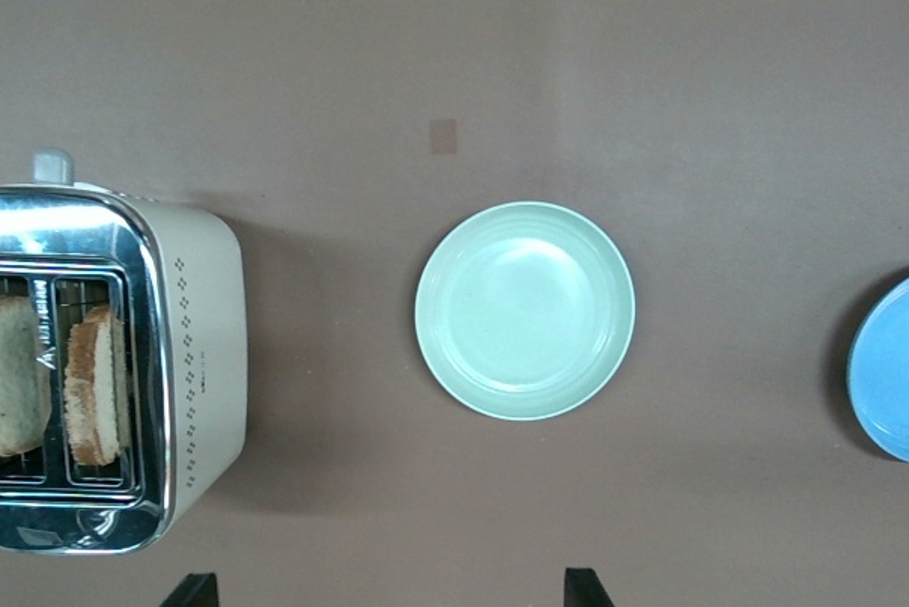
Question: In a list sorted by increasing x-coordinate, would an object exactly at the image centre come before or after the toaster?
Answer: after

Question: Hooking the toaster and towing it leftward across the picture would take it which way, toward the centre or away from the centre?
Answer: away from the centre

